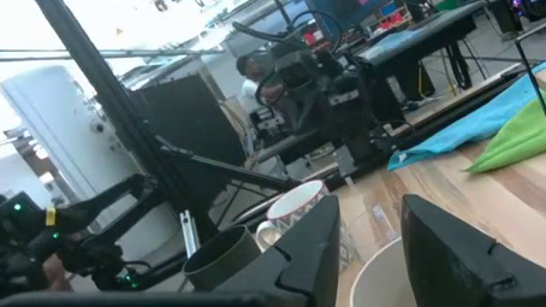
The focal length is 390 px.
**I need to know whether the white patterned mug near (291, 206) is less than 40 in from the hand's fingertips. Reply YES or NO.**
YES

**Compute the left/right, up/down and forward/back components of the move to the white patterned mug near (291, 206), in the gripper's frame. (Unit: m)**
left 0.062 m, then down 0.189 m, then forward 0.332 m

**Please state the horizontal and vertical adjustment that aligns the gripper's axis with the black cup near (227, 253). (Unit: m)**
left 0.116 m, then down 0.187 m

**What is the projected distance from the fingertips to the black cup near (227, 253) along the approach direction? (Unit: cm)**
23.3 cm

